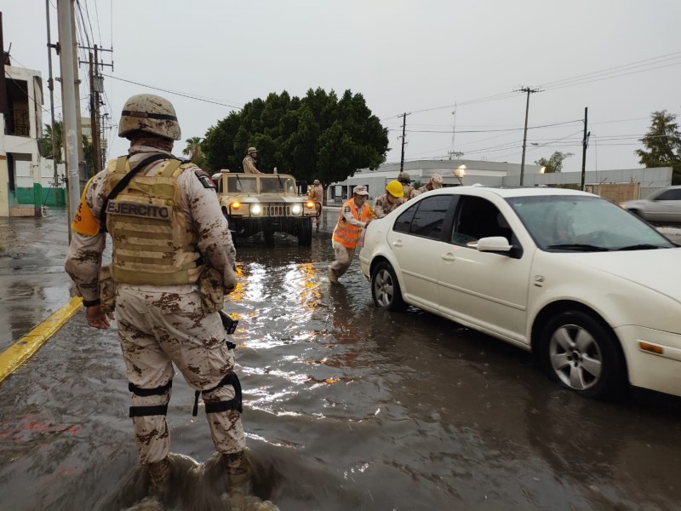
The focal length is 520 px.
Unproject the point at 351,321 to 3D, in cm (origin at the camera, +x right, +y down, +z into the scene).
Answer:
(12, 71, 561)

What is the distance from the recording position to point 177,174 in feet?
7.40

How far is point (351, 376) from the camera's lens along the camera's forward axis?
4.02m

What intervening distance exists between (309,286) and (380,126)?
101ft

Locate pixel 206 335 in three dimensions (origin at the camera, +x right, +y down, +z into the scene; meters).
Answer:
(-0.61, 0.37, 2.36)

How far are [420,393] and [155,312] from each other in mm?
2120

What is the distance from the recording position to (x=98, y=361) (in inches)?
167

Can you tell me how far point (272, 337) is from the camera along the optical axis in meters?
5.01

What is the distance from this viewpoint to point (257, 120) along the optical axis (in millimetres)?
38656

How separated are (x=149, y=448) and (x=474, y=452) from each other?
5.60ft

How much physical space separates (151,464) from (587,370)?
2710 mm

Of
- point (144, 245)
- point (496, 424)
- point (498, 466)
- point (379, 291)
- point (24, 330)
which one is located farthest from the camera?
point (379, 291)

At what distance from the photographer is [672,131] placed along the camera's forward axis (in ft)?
193

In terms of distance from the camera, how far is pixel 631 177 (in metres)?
48.2

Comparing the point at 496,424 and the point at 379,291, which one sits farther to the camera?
the point at 379,291

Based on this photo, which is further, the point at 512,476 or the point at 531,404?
the point at 531,404

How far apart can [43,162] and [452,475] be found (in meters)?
48.8

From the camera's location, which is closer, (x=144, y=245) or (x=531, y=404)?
(x=144, y=245)

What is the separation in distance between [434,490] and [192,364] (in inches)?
51.6

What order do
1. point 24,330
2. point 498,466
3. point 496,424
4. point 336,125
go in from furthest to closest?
point 336,125
point 24,330
point 496,424
point 498,466

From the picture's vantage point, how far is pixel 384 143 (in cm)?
3662

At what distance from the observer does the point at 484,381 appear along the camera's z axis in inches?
153

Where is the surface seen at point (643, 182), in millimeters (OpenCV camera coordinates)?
(27172, -6535, 46594)
